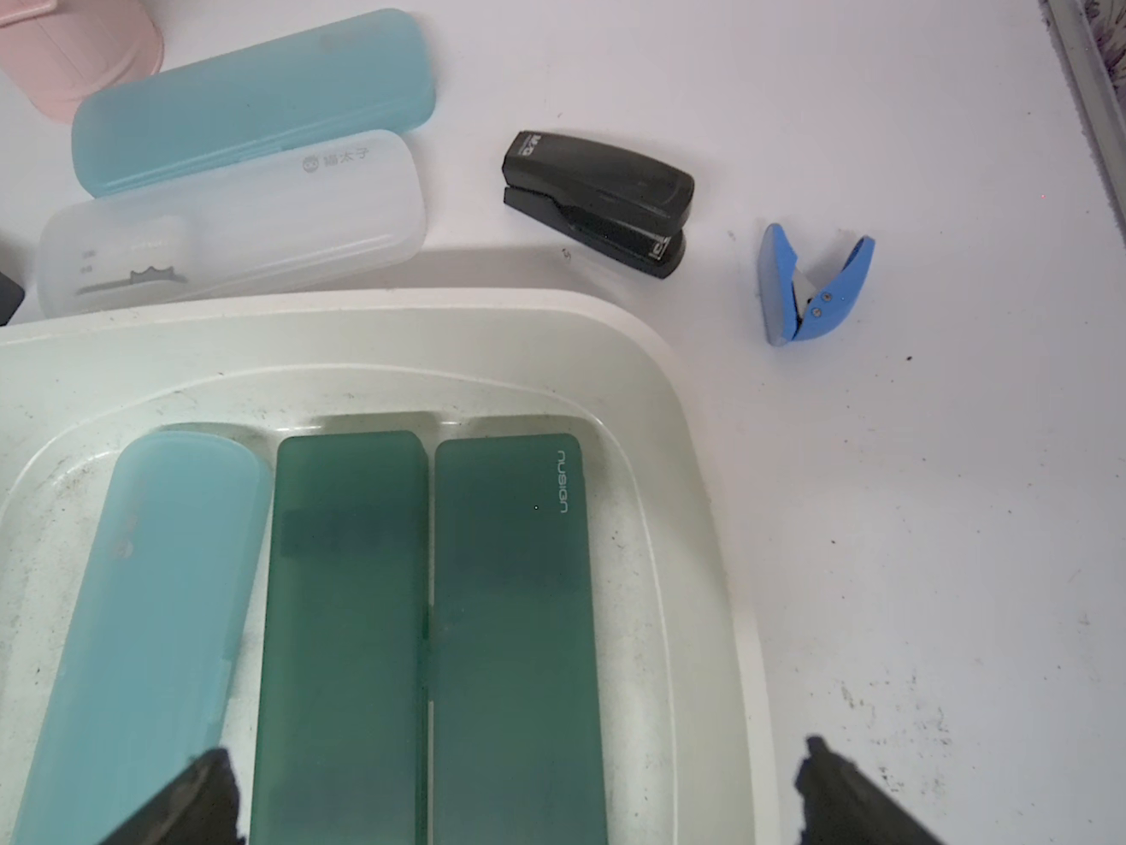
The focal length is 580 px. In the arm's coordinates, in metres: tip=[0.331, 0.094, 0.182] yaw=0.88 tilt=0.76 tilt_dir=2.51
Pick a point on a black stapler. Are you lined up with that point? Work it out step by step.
Black stapler: pixel (602, 192)
Spot straight below the gripper: (527, 697)
Gap right in the picture ≈ 0.039 m
Gap up in the picture ≈ 0.223 m
Picture right, in the arm's axes = (cos(yaw), sin(yaw)) = (cos(0.88), sin(0.88)) = (0.637, 0.771)
Picture up, in the arm's axes = (-sin(yaw), cos(yaw)) = (-0.771, 0.637)
Move = gap right × picture right + gap up × picture up = 0.039 × (0.637, 0.771) + 0.223 × (-0.771, 0.637) = (-0.147, 0.172) m
New position = tip + move = (0.331, 0.094) + (-0.147, 0.172) = (0.184, 0.266) m
Distance to move = √((-0.147)² + 0.172²) = 0.226 m
Lined up (within 0.02 m)? 0.226 ≥ 0.02, so no
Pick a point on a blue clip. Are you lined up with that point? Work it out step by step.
Blue clip: pixel (796, 317)
Spot straight below the gripper: (527, 697)
Gap right in the picture ≈ 0.134 m
Gap up in the picture ≈ 0.166 m
Picture right, in the arm's axes = (cos(yaw), sin(yaw)) = (cos(0.88), sin(0.88)) = (0.637, 0.771)
Picture up, in the arm's axes = (-sin(yaw), cos(yaw)) = (-0.771, 0.637)
Move = gap right × picture right + gap up × picture up = 0.134 × (0.637, 0.771) + 0.166 × (-0.771, 0.637) = (-0.043, 0.209) m
New position = tip + move = (0.331, 0.094) + (-0.043, 0.209) = (0.288, 0.303) m
Distance to move = √((-0.043)² + 0.209²) = 0.213 m
Lined up (within 0.02 m)? 0.213 ≥ 0.02, so no
